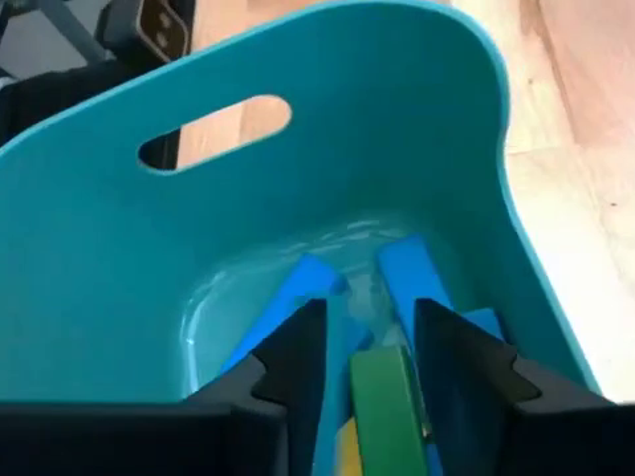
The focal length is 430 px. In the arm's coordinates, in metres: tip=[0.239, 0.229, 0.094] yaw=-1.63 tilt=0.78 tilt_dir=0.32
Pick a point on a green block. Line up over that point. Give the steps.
Green block: pixel (385, 390)
Where the gripper would land: (426, 350)
Error right in the image ≈ -0.012 m
Error up in the image ≈ -0.018 m
Image right, in the arm's axes = (cos(yaw), sin(yaw)) = (cos(-1.63), sin(-1.63)) = (-0.059, -0.998)
Image up, in the arm's axes = (-sin(yaw), cos(yaw)) = (0.998, -0.059)
Move = error right · image right + error up · image up = -0.012 · (-0.059, -0.998) + (-0.018) · (0.998, -0.059) = (-0.017, 0.013) m
Target = tip + move = (0.239, 0.229) + (-0.017, 0.013) = (0.222, 0.242) m
Distance to move = √((-0.017)² + 0.013²) = 0.021 m
Lined up before the move (within 0.02 m)? 0.021 ≥ 0.02, so no
